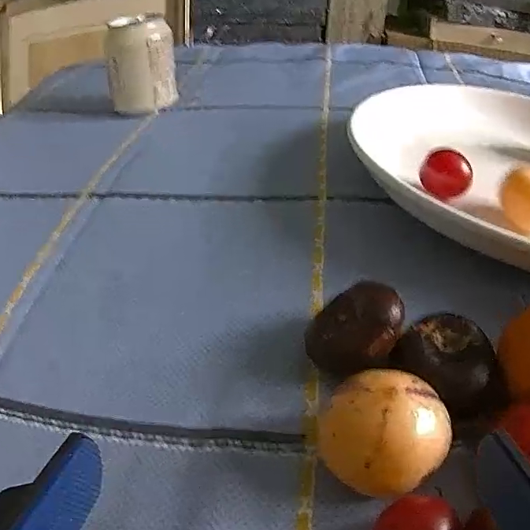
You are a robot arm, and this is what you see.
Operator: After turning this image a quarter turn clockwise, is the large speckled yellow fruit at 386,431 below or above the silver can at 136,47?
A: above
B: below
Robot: B
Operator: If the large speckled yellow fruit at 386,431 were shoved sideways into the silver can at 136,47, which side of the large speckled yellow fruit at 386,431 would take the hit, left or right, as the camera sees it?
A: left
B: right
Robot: A
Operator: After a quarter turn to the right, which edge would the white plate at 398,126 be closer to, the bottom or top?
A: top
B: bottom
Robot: B
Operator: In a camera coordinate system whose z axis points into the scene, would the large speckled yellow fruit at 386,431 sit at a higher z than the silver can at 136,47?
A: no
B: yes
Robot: A
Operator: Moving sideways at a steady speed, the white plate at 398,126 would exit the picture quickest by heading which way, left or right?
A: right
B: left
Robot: A
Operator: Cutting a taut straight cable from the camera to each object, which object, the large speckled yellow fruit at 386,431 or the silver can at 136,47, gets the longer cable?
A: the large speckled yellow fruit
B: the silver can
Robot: B
